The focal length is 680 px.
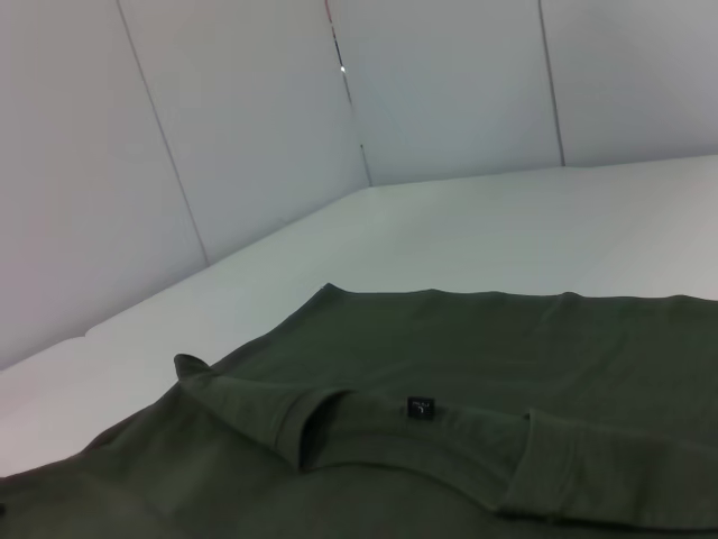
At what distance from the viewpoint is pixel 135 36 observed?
3.019 ft

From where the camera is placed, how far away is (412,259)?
2.574 ft

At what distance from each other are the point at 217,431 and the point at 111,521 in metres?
0.100

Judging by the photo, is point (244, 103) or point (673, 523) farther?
point (244, 103)

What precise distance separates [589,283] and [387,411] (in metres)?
0.262

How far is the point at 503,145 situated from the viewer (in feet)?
3.452

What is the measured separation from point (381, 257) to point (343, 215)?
29.1 centimetres

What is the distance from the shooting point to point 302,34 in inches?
44.61

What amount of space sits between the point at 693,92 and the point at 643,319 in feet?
1.575

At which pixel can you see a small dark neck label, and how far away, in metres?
(421, 410), 0.406 metres

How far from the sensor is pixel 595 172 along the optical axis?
93.5cm

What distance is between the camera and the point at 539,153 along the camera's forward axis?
40.08 inches

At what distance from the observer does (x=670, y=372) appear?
16.95 inches

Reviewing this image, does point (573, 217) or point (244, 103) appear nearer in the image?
point (573, 217)

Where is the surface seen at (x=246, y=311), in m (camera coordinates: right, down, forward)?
(-0.134, 0.044, 0.763)

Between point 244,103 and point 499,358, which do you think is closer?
point 499,358

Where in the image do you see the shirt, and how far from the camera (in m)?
(471, 372), 0.495 m

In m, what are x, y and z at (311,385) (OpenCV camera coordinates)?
(-0.043, 0.090, 0.541)

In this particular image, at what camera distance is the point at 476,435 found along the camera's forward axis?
0.387m
